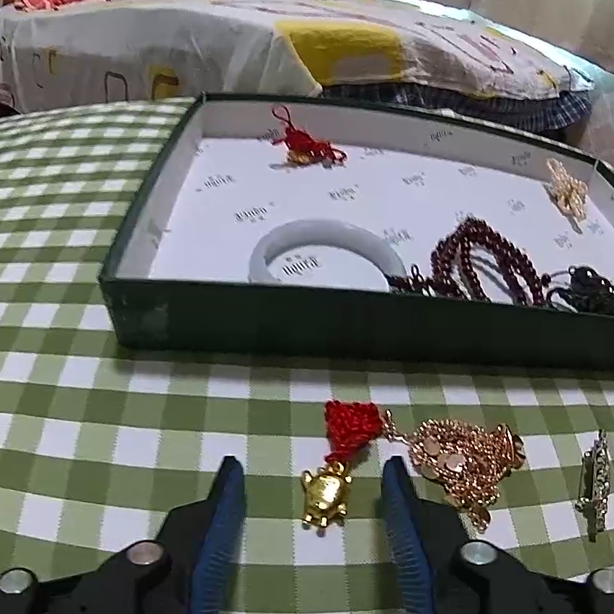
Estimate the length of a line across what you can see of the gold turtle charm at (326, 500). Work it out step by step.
True span ≈ 1.8 cm
Edge pixels: (325, 465), (328, 522)
Span in pixels = √((328 − 325)² + (522 − 465)²) = 57 px
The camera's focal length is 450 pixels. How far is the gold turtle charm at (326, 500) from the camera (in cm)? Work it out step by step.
Distance = focal length × true span ÷ span in pixels = 450 × 1.8 ÷ 57 = 14.2 cm
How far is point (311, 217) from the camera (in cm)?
22.9
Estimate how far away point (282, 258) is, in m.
0.204
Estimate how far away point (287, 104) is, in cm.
27.8
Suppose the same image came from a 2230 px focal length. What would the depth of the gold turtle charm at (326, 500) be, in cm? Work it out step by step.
Distance = focal length × true span ÷ span in pixels = 2230 × 1.8 ÷ 57 = 70.4 cm
